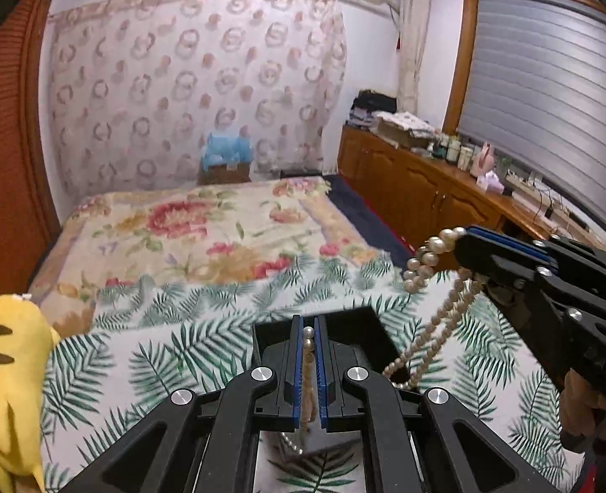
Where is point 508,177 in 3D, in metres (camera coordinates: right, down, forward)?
(1.290, -0.456, 1.212)

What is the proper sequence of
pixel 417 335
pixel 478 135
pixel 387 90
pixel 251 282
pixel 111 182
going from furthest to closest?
pixel 387 90 > pixel 111 182 > pixel 478 135 > pixel 251 282 > pixel 417 335

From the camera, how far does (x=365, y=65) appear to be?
177.9cm

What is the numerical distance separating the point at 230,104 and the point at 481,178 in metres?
1.731

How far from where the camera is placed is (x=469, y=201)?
3.786ft

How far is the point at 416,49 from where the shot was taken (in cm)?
147.0

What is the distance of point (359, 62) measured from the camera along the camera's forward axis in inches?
68.89

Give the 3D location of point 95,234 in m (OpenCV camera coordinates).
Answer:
(-0.821, -0.059, 0.777)

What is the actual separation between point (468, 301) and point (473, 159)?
1.678 meters

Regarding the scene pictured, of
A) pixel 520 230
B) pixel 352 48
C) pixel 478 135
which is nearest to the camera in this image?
pixel 520 230

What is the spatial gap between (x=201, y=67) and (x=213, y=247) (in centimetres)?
142.8

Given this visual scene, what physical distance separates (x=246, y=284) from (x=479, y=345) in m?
0.595

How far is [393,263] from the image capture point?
899 millimetres

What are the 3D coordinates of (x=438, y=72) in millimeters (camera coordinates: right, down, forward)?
(1037, -1374, 1480)

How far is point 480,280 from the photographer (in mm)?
109

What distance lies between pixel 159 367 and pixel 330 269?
576mm

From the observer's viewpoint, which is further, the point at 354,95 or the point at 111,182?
the point at 354,95

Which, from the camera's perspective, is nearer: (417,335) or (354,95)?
(417,335)

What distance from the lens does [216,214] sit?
1.041 meters

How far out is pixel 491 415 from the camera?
0.201m

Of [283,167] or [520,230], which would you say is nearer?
[520,230]

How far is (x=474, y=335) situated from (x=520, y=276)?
0.295 m

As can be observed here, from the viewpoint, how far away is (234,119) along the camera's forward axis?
68.34 inches
